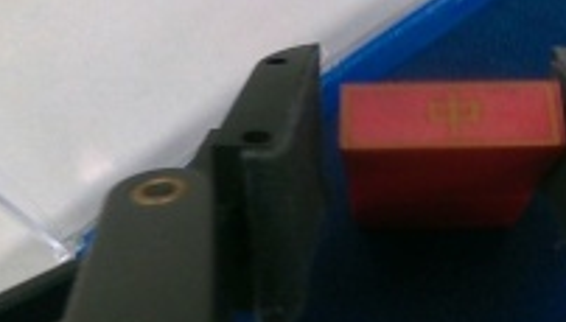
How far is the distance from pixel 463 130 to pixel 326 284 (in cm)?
4.6

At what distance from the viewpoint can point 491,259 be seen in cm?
11.7

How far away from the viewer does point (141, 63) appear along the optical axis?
0.547 feet

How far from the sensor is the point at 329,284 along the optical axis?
0.398 ft

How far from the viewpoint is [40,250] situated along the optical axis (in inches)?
5.95

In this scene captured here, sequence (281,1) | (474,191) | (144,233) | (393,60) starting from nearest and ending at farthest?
1. (144,233)
2. (474,191)
3. (393,60)
4. (281,1)

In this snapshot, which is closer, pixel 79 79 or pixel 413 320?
pixel 413 320

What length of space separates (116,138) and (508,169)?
0.330 ft

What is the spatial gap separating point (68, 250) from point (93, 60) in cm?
5.1

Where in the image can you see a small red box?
(449, 155)

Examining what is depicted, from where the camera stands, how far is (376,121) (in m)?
0.094

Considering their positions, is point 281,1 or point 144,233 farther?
point 281,1

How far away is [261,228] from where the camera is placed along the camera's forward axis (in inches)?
3.14

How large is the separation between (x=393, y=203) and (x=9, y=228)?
0.306ft

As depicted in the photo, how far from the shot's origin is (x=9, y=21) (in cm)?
17.9

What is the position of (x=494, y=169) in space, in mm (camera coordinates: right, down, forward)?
(34, 1, 94)

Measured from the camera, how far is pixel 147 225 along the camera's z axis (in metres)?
0.070

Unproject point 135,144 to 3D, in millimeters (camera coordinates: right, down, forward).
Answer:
(-35, -4, 157)
